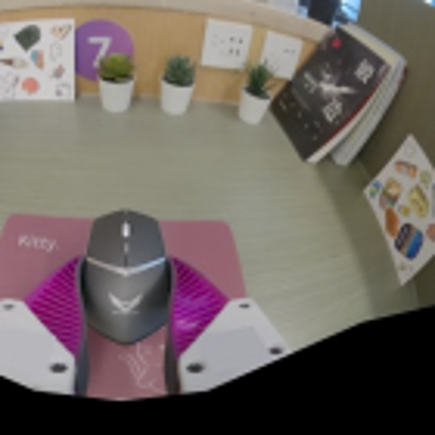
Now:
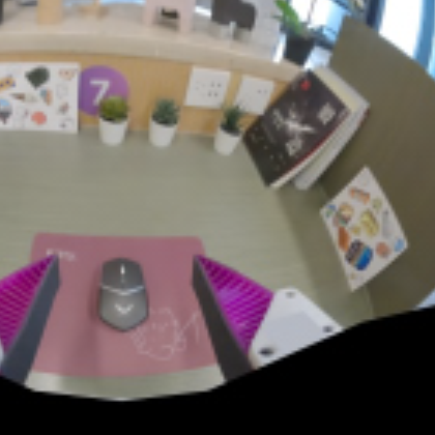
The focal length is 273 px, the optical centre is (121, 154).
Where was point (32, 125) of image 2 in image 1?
[23, 95]
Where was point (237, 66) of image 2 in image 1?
[259, 20]
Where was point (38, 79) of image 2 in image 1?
[29, 39]
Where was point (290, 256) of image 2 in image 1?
[337, 244]
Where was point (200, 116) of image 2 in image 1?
[220, 80]
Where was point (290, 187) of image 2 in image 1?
[329, 163]
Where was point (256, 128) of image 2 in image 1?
[285, 95]
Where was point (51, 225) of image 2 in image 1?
[30, 204]
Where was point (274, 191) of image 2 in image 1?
[313, 166]
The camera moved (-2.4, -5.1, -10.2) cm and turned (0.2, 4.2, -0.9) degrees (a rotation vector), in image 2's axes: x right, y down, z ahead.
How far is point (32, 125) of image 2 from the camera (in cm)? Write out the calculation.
Same point in image 1: (23, 95)
Lens distortion: too large to triangulate
Estimated depth: about 57.7 cm
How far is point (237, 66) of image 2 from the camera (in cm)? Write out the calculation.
Same point in image 1: (259, 20)
Lens distortion: too large to triangulate
Estimated depth: about 51.9 cm
